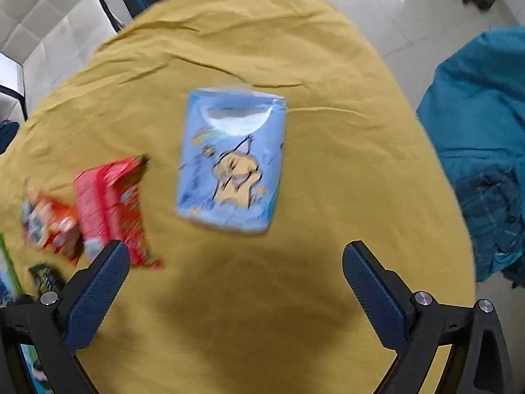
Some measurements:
### If crop_x is updated from the light blue tissue pack's center x to the black packet located at column 46, row 278's center x, does the crop move toward the left or right?
A) left
B) right
A)

### If a gripper meant to grasp the leftmost of the black packet located at column 46, row 278 or the light blue tissue pack in the image slipped onto the other one, which did it end up grasping?
A) the black packet
B) the light blue tissue pack
B)

